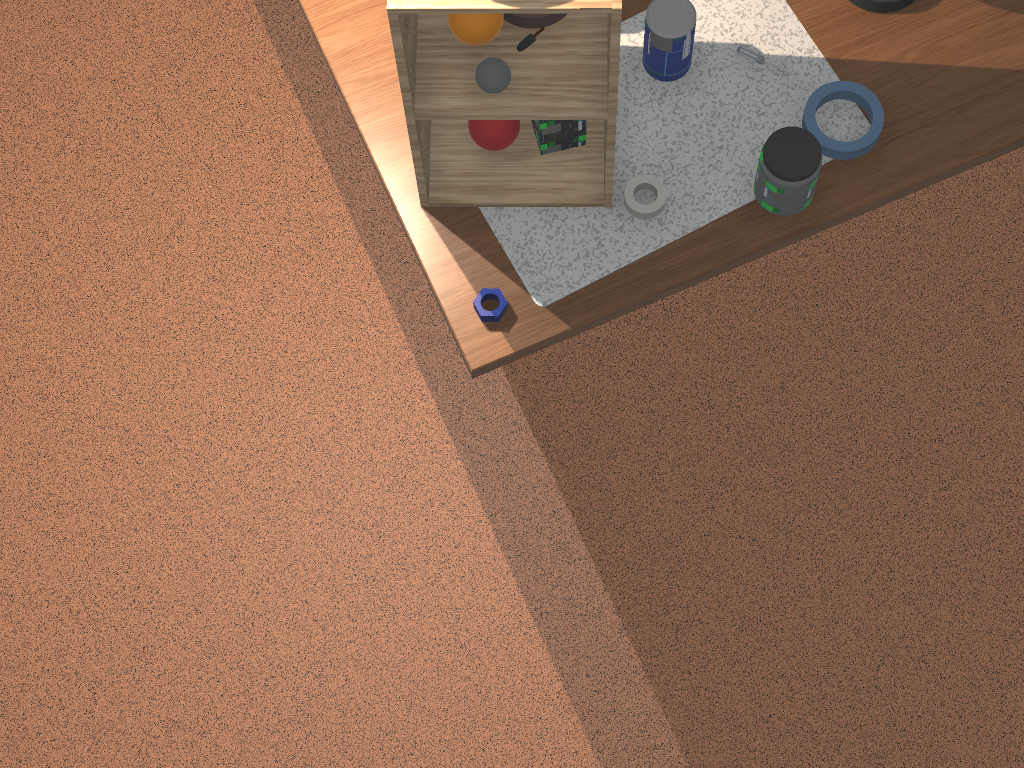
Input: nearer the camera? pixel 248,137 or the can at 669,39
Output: The can at 669,39.
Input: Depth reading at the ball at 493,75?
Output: 2.22 m.
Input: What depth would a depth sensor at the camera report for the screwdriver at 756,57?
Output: 2.54 m.
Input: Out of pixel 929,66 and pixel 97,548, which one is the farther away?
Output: Pixel 97,548.
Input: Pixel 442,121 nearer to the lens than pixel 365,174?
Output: Yes.
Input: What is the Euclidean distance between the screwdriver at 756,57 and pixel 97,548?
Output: 1.47 m.
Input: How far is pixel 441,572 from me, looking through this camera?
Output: 3.24 m.
